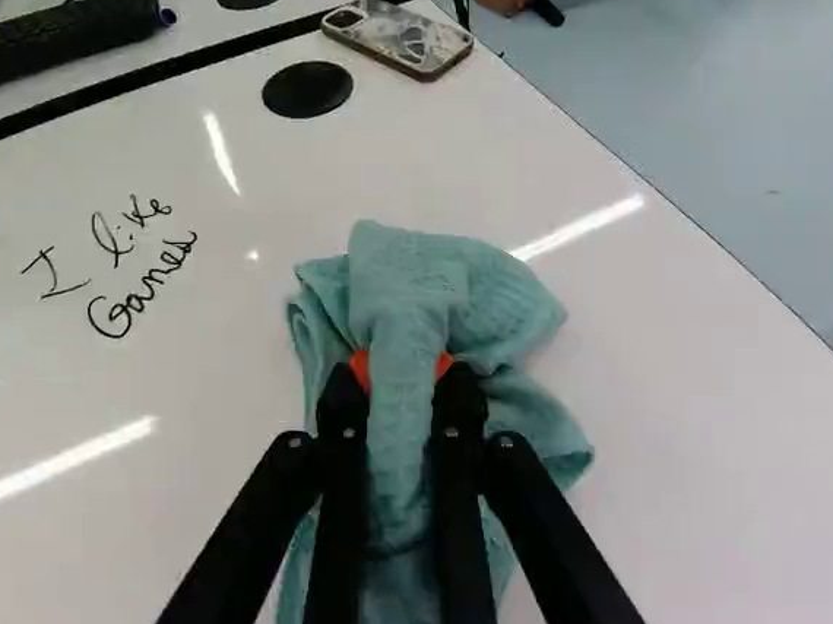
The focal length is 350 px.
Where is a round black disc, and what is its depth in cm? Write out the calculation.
Position in the image: (307, 89)
Edges: (263, 89), (351, 89)
Size in pixels = 351 − 263 = 88 px
True size ≈ 8.7 cm
Depth = focal length × true size ÷ size in pixels = 350 × 8.7 ÷ 88 = 34.6 cm
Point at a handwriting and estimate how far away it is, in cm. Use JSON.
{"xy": [44, 252], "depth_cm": 26.2}
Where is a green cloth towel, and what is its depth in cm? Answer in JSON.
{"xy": [376, 295], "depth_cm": 15.4}
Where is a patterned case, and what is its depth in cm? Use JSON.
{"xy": [411, 43], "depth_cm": 35.3}
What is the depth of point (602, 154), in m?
0.28
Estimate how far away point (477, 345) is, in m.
0.17
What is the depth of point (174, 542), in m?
0.17
